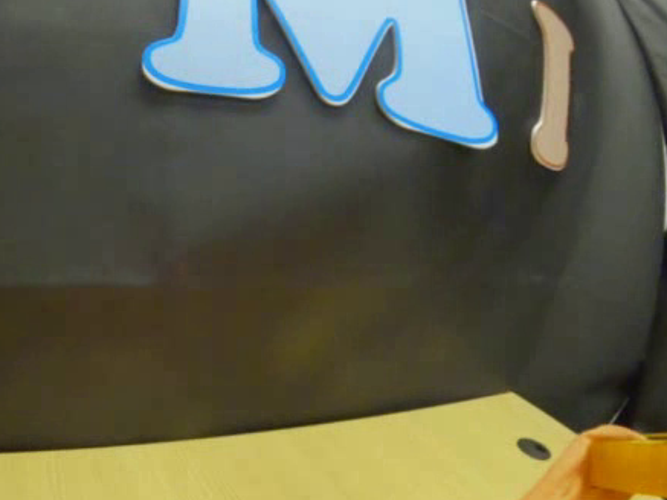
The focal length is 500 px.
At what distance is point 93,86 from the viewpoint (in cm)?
36.3

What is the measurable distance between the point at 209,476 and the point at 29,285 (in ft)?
0.857

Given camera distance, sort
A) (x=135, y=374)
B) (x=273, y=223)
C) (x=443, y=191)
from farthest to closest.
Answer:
(x=443, y=191), (x=273, y=223), (x=135, y=374)

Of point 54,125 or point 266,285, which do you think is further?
point 266,285

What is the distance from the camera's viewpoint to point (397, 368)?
58.9cm

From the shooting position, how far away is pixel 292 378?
1.678 ft

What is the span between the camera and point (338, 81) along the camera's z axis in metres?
0.482

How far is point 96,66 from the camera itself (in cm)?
36.3

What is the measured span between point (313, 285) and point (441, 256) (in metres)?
0.175

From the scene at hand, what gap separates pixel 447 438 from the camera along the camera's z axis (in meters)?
0.597

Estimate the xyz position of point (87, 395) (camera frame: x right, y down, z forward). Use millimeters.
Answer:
(-220, 150, 384)

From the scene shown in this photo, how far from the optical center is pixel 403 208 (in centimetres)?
53.1

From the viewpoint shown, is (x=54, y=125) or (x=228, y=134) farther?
(x=228, y=134)

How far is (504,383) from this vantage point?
781 millimetres

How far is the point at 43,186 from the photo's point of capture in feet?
1.131

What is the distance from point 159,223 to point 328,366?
0.838 ft

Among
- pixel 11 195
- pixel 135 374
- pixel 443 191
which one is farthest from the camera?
pixel 443 191

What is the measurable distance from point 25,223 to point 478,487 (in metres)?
0.566

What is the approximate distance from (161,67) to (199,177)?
12.0 cm

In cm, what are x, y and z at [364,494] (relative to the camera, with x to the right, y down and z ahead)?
(5.0, 26.2, 43.4)

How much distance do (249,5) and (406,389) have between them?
1.734 ft

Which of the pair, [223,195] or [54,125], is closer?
[54,125]

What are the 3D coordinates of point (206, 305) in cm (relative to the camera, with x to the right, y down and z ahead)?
(-12.0, 6.0, 45.0)
